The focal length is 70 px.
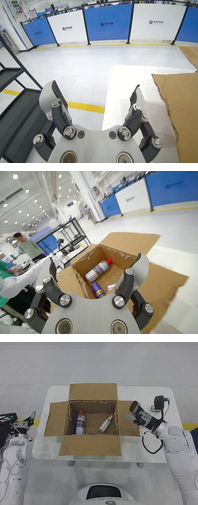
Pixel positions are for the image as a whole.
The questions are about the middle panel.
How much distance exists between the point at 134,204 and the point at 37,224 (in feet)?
20.947

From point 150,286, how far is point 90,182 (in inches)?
198.90

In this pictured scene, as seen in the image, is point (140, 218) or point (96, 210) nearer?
point (140, 218)

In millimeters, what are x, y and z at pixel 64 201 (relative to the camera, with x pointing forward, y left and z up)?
(5251, 2035, 3650)

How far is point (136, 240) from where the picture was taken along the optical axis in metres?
0.301

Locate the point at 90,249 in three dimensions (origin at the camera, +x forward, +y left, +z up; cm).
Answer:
(54.1, 2.5, 1.0)

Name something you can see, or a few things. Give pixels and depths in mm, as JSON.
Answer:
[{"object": "blue can", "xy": [98, 290], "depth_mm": 372}, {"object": "box", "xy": [156, 286], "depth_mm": 175}, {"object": "red-capped can", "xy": [98, 270], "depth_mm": 467}]

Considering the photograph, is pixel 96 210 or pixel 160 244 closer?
pixel 160 244

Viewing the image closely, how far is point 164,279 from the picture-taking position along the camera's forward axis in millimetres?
173

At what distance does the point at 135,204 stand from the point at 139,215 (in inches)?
22.93

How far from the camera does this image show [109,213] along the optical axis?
13.866ft

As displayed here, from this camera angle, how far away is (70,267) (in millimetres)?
455

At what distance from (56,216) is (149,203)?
6044 mm

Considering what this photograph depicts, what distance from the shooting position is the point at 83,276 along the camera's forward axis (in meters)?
0.520

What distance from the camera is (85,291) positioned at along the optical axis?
285 millimetres

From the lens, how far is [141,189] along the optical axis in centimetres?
223.5

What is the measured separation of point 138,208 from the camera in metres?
2.743

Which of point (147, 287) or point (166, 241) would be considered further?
point (166, 241)
